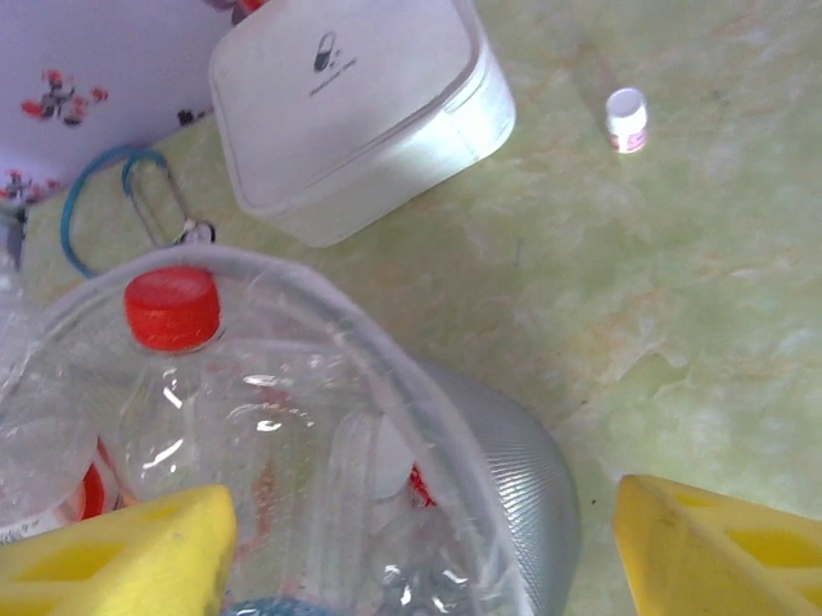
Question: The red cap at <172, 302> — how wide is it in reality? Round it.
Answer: 3 cm

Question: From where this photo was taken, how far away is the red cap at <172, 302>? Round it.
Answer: 16 cm

